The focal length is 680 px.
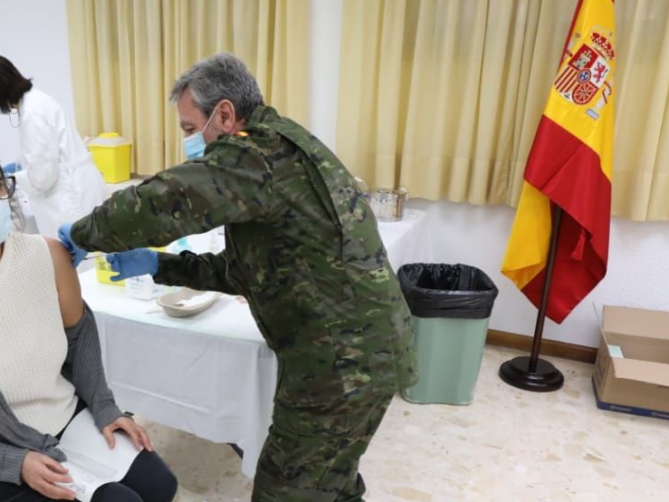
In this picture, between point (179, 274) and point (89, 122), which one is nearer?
point (179, 274)

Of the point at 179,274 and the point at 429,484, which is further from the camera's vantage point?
the point at 429,484

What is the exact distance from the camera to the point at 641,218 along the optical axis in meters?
3.24

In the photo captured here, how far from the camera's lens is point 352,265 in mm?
1513

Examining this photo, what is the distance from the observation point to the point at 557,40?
128 inches

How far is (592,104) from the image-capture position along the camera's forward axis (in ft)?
9.63

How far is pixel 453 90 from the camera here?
3.45m

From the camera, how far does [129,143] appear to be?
13.4 ft

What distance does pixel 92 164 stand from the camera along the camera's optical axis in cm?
336

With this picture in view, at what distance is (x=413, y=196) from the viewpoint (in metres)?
3.61

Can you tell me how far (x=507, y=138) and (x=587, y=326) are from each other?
1002mm

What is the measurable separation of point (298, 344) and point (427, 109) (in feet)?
7.18

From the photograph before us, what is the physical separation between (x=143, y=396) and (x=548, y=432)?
65.5 inches

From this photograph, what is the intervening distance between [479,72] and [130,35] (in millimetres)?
1998

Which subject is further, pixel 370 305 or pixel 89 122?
pixel 89 122

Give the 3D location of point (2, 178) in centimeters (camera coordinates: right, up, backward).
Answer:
(-75, 17, -144)

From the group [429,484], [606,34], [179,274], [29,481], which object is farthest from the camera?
[606,34]

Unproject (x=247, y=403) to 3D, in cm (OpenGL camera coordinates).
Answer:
(-25, -43, -189)

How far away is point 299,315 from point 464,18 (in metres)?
2.27

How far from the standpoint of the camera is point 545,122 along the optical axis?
298 centimetres

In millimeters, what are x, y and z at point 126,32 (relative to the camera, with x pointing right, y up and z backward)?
(-1237, 1283, -3951)

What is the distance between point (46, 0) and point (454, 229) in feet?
9.73

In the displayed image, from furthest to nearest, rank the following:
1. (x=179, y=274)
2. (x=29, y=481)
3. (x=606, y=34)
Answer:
(x=606, y=34)
(x=179, y=274)
(x=29, y=481)
